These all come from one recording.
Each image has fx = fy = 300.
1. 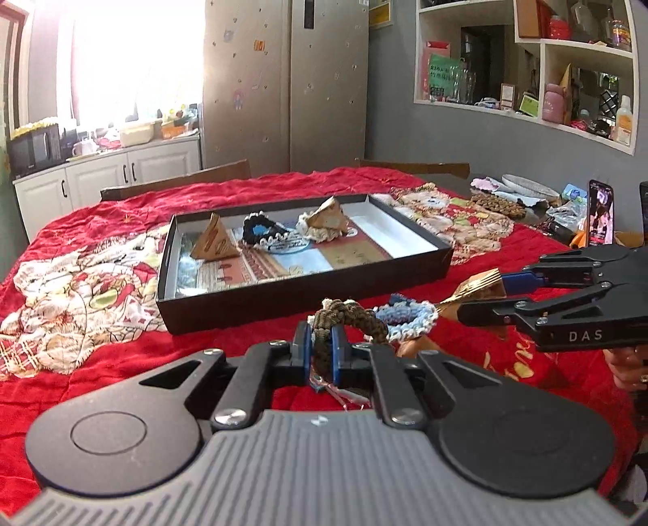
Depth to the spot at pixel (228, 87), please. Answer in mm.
about 1243 mm
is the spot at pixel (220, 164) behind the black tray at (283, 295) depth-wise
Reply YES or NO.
YES
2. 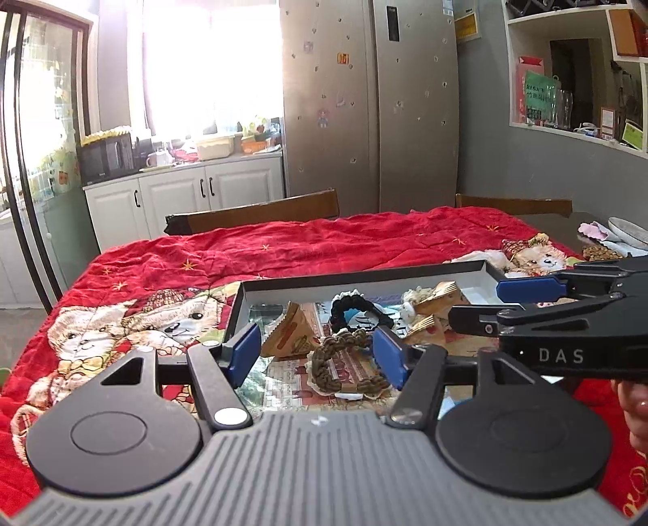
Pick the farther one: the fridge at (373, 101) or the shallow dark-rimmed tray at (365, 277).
the fridge
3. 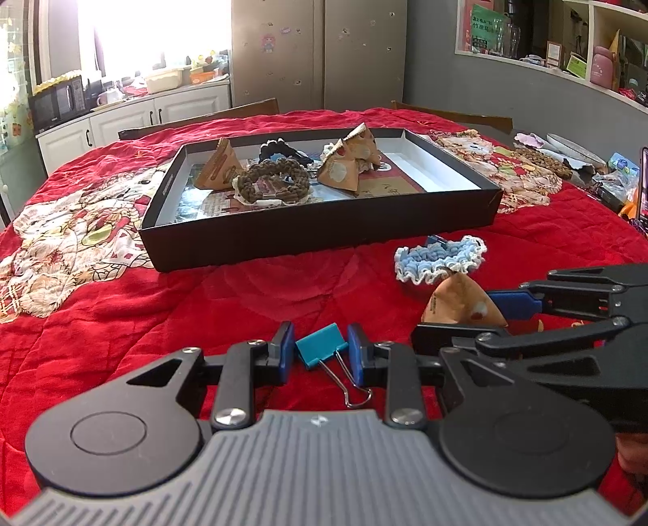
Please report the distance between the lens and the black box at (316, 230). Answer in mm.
about 225 mm
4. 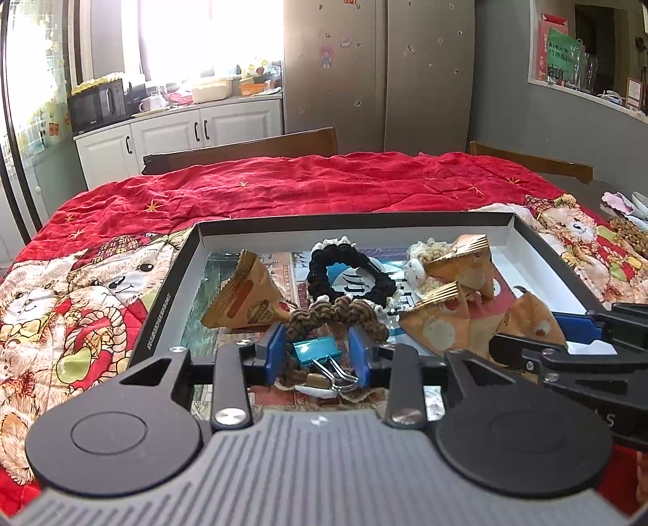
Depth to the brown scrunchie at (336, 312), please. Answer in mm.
about 178 mm
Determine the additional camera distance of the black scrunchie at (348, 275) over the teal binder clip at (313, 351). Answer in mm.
about 58 mm
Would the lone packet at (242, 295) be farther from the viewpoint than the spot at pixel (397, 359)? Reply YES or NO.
YES
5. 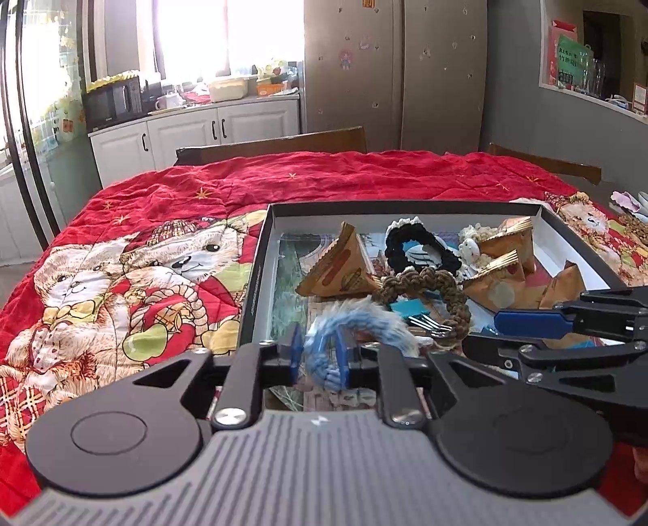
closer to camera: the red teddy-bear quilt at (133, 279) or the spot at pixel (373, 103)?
the red teddy-bear quilt at (133, 279)
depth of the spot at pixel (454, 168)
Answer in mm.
about 490 mm
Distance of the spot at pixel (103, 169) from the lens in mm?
about 1531 mm
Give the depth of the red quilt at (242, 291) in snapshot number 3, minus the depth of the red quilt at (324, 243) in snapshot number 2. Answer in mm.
-310 mm
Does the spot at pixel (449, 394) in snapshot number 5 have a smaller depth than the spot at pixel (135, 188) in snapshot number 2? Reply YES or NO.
YES
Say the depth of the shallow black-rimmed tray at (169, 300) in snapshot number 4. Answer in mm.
about 190 mm
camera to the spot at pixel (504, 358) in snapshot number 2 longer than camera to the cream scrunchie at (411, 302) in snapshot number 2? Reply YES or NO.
NO
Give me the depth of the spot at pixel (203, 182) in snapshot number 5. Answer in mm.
about 419 mm
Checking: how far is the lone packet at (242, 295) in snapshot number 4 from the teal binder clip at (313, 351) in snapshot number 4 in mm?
about 55 mm
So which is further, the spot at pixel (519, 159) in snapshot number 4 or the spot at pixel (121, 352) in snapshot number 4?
the spot at pixel (519, 159) in snapshot number 4
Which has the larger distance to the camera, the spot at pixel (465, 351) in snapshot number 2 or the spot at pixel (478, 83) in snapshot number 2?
the spot at pixel (478, 83) in snapshot number 2
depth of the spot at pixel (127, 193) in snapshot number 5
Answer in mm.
about 426 mm
